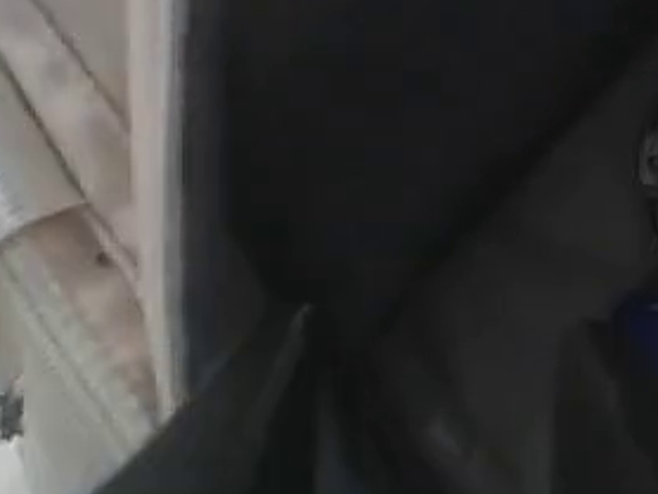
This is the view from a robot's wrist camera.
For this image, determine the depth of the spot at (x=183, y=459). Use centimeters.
9 cm
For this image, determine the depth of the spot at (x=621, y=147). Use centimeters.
27 cm
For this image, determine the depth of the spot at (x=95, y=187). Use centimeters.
19 cm
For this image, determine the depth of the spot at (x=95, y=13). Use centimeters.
19 cm
